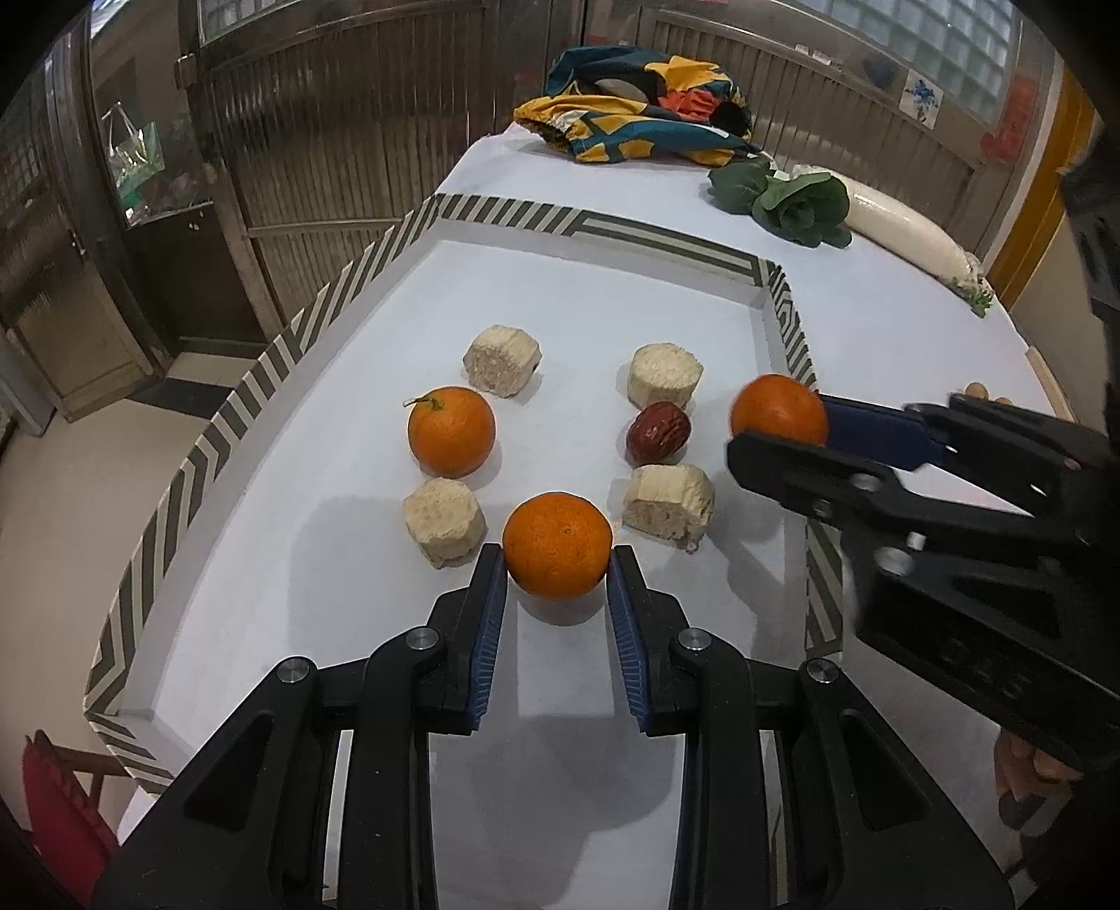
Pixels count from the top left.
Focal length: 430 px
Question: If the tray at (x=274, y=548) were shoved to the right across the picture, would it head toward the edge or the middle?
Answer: The middle

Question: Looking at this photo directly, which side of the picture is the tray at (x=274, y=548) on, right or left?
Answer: Left

